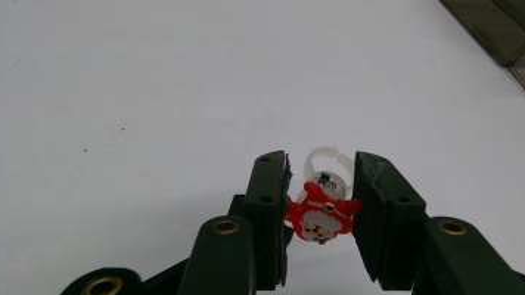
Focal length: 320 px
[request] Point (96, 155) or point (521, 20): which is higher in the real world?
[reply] Point (521, 20).
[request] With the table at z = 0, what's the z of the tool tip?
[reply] 5.7 centimetres.
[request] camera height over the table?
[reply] 14.5 centimetres.
